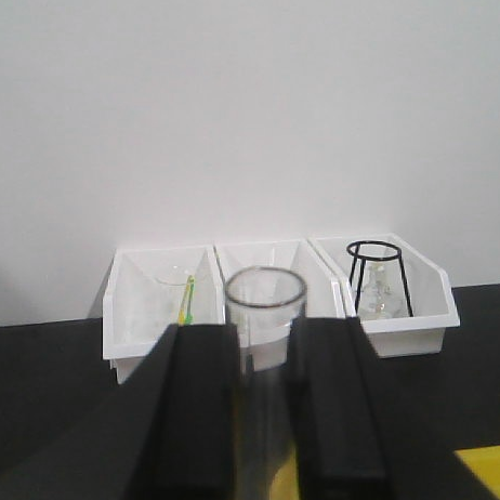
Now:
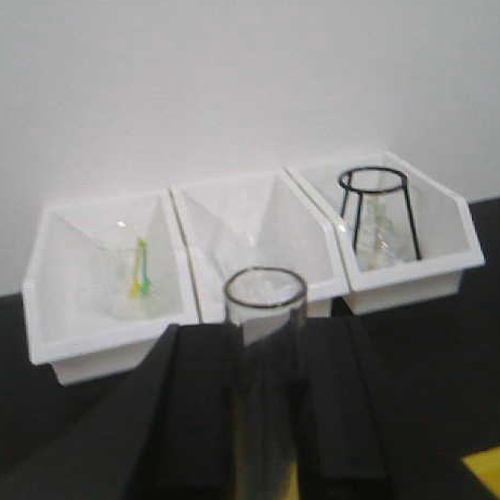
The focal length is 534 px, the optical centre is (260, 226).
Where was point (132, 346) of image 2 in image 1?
hidden
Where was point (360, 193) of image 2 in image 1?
[364, 259]
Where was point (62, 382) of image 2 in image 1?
[119, 382]
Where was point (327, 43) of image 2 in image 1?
[348, 146]
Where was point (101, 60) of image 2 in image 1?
[177, 143]
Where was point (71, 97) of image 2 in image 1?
[151, 169]
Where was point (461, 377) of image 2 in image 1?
[431, 407]
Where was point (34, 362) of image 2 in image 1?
[105, 358]
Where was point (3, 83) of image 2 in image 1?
[105, 154]
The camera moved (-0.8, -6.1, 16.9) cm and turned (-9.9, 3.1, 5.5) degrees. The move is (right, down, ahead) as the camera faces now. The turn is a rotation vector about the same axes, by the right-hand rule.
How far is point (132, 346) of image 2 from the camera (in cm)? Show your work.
Same point in image 1: hidden, so can't triangulate
Depth by eye ≈ 53.3 cm
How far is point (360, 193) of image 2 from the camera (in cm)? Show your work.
Same point in image 1: (364, 259)
Lens distortion: small
Corrected for the turn = (364, 259) rotated by (9.9, -3.1, -5.5) degrees = (333, 158)
Shift in y = 158 − 193 = -35 px
Pixels from centre = 158 − 226 = -68 px
Depth = (focal length × move down − pixels from centre × move ahead) / shift = (534 × (-6.1) − (-68) × 16.9) / (-35) = (-3257.4 − (-1149.2)) / (-35) = -2108.2 / (-35) = 60.2 cm
